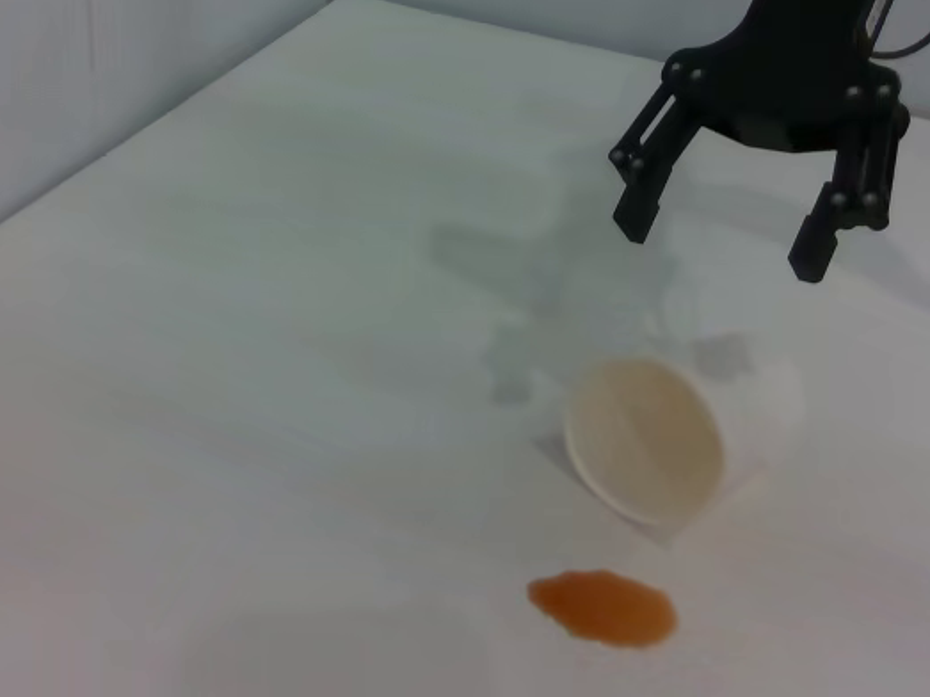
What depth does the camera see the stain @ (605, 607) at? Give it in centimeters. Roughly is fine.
about 40cm
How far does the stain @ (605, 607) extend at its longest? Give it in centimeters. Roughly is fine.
about 5cm
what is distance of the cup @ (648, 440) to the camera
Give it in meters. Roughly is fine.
about 0.45m
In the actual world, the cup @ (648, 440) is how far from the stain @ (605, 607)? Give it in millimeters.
about 79mm
